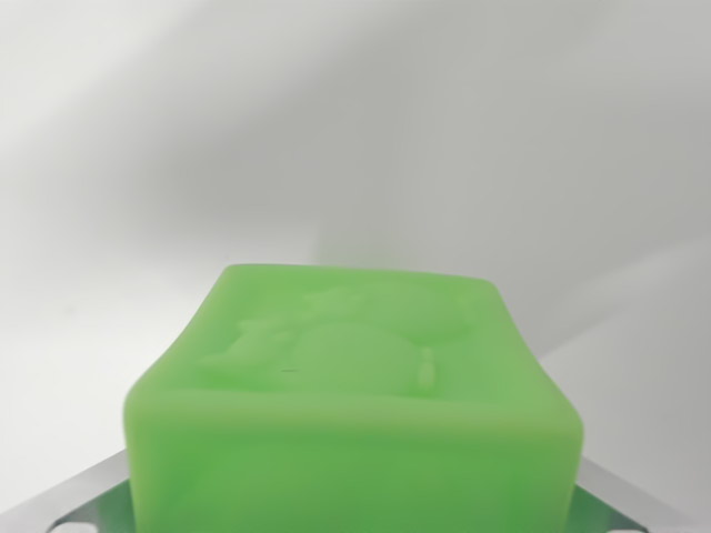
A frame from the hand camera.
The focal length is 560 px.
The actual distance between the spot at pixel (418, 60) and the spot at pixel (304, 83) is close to 27 mm.
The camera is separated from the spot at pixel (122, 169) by 141 mm.
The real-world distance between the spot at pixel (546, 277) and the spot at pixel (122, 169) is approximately 111 mm.
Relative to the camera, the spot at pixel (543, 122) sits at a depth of 136 mm.
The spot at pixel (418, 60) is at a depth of 133 mm.
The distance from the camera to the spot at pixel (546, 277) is 148 mm.
